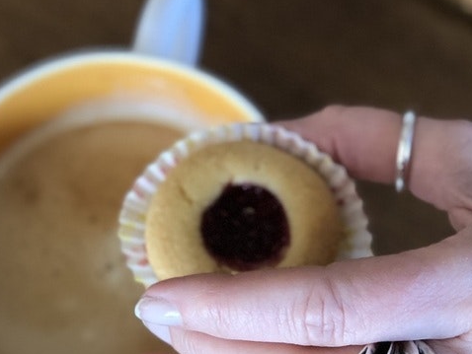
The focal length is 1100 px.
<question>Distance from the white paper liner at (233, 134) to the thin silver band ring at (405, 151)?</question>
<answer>A straight line from the thin silver band ring at (405, 151) to the white paper liner at (233, 134) would be 38 millimetres long.</answer>
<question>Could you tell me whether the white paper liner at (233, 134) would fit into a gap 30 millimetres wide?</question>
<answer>no</answer>
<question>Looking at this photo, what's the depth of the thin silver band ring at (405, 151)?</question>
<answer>Relative to the camera, the thin silver band ring at (405, 151) sits at a depth of 232 millimetres.</answer>
